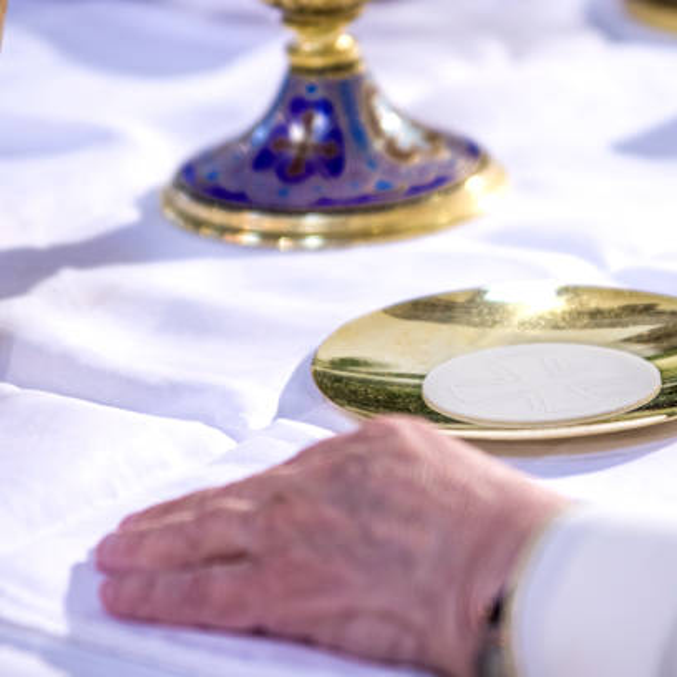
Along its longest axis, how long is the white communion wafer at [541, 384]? 3.0 inches
